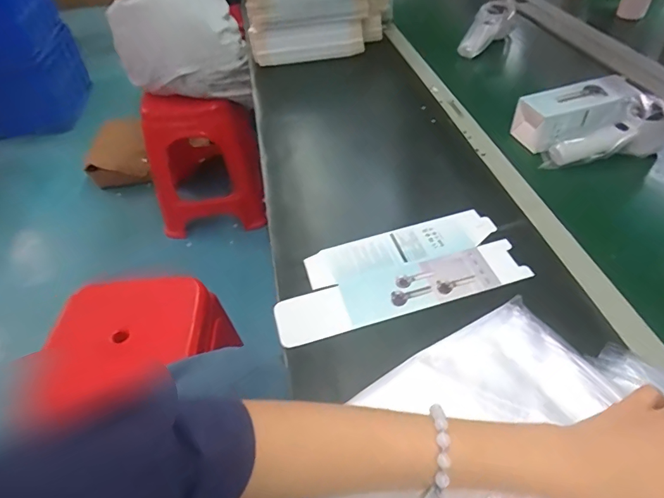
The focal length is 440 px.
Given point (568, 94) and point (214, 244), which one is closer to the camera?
point (568, 94)

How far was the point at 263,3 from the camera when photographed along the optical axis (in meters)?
0.792

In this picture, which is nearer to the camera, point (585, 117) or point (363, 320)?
point (363, 320)

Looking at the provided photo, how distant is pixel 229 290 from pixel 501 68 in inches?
43.91

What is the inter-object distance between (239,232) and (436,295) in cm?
113.7

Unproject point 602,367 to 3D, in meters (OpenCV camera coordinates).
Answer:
(0.237, 0.104, 0.378)

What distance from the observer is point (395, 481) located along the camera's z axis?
0.269 metres

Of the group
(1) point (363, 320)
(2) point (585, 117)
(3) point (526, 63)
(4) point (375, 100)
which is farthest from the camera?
(3) point (526, 63)

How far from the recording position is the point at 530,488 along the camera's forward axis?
26.6cm

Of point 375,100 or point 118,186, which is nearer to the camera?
point 375,100

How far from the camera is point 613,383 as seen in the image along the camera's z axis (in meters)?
0.365

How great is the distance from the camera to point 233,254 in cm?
152.6

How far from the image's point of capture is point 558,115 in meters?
0.574

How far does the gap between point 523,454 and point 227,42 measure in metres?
1.197

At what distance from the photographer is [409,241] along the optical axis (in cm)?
50.6

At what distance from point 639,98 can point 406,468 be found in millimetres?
578

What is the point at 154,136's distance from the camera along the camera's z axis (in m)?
1.311

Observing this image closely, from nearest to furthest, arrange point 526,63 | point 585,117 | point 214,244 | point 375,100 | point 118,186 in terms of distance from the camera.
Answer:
point 585,117 < point 375,100 < point 526,63 < point 214,244 < point 118,186

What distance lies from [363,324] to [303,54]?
638mm

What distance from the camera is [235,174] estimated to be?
1.492m

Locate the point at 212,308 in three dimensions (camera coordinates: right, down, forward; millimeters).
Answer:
(-237, 119, 874)

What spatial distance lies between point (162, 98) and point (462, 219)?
1.032 m

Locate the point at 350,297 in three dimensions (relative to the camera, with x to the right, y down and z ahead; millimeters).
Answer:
(19, 52, 462)
